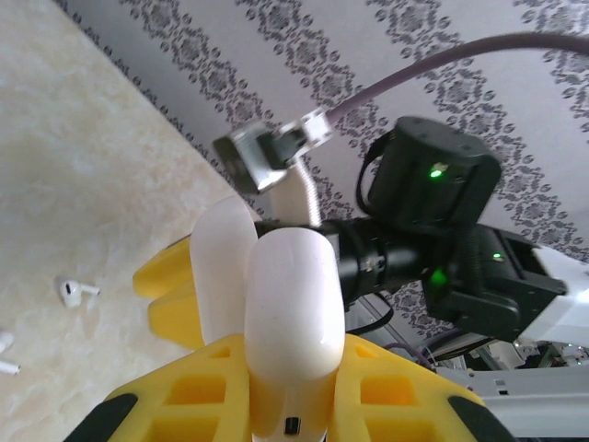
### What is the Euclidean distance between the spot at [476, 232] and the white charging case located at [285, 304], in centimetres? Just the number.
25.2

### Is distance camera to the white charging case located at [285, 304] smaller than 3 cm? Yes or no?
No

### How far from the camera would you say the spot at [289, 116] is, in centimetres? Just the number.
56.8

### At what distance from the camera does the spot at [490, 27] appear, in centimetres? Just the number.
46.0

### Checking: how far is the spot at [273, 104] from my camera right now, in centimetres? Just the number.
56.3

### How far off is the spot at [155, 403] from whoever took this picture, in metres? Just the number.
0.061

